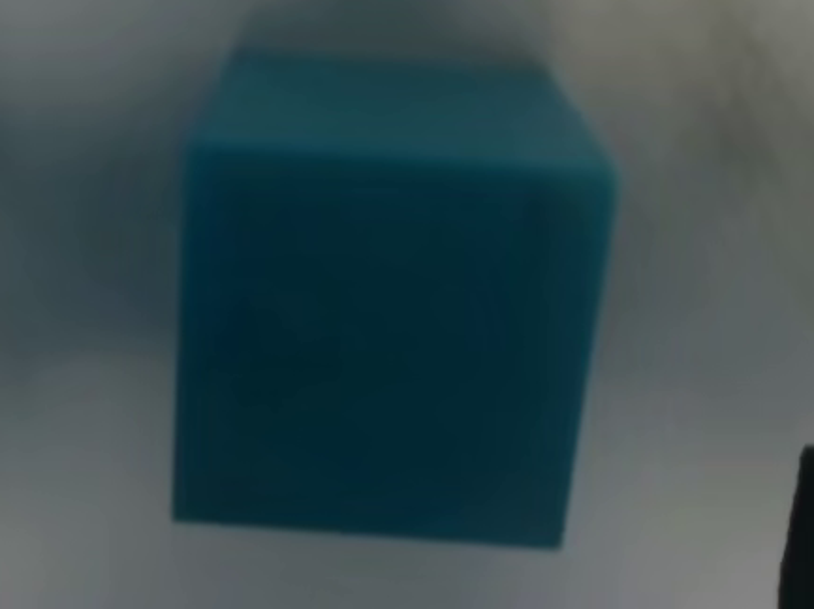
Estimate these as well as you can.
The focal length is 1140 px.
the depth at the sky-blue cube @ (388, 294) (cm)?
Around 11.0 cm.

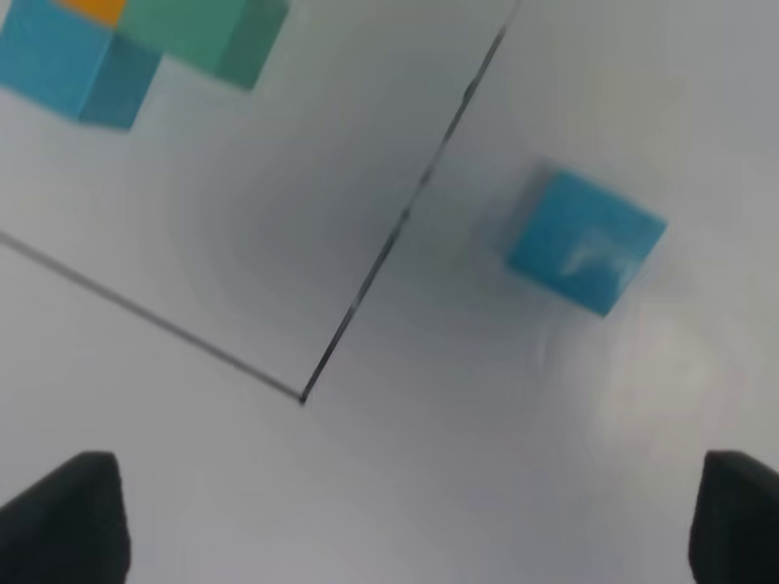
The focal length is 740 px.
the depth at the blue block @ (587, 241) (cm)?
Around 25.3 cm.

